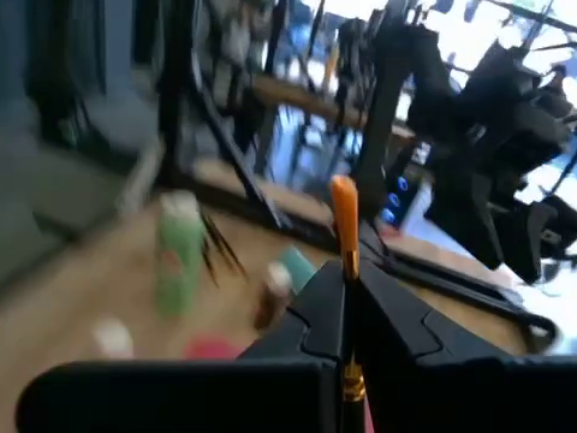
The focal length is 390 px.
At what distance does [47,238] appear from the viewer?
64.8cm

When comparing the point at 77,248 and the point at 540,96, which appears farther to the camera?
the point at 77,248

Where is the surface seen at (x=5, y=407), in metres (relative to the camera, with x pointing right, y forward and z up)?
(-0.268, 0.393, -0.182)

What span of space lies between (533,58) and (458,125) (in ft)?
0.28

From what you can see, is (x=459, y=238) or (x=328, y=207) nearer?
(x=459, y=238)

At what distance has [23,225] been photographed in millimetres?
663

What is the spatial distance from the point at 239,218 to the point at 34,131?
1.518 feet

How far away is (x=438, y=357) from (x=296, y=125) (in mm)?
1863

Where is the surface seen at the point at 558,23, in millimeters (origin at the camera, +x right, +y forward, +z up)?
(2569, 3488, 1837)

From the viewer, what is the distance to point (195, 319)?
1.765 ft

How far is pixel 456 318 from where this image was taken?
0.67 metres

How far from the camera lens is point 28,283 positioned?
521mm

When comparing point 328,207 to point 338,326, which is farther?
point 328,207

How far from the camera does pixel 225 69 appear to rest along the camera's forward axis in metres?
1.82

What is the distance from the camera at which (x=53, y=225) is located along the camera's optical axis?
68.0 cm

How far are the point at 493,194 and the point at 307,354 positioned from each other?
318mm

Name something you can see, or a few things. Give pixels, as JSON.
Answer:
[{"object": "thin brush", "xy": [344, 229]}, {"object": "gold band", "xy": [352, 385]}]

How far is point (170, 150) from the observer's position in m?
0.73
